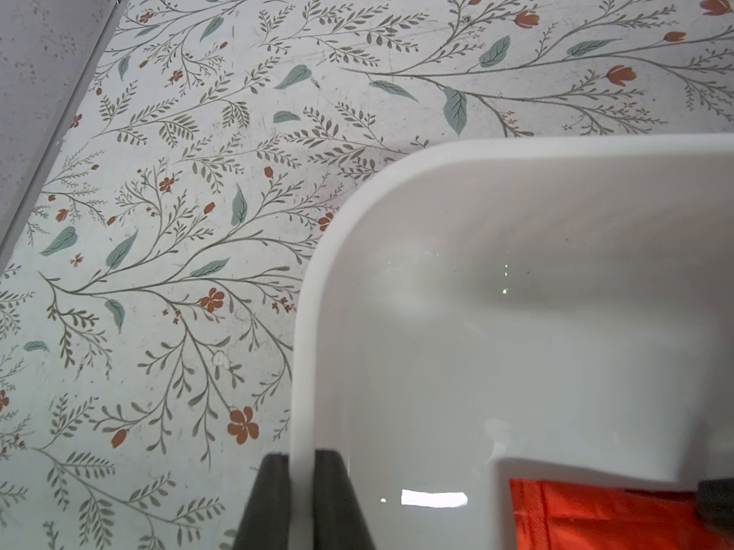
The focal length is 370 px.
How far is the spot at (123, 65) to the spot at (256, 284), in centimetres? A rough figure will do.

I'd say 29 centimetres.

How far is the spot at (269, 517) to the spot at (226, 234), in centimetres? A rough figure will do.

I'd say 22 centimetres.

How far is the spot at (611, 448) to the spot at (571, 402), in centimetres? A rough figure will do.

I'd say 2 centimetres.

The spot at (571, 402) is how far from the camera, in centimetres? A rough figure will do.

That's 17 centimetres.

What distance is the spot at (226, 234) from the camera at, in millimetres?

The depth is 253 millimetres.

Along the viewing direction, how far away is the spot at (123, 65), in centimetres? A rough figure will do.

The depth is 34 centimetres.

